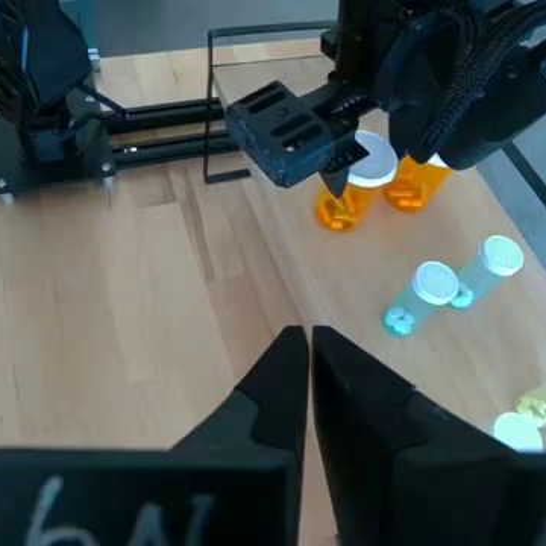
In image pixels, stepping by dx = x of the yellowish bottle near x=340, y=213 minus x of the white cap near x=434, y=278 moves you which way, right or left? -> left
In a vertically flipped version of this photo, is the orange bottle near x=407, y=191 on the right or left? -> right
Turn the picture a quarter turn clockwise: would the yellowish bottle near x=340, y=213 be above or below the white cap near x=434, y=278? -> above
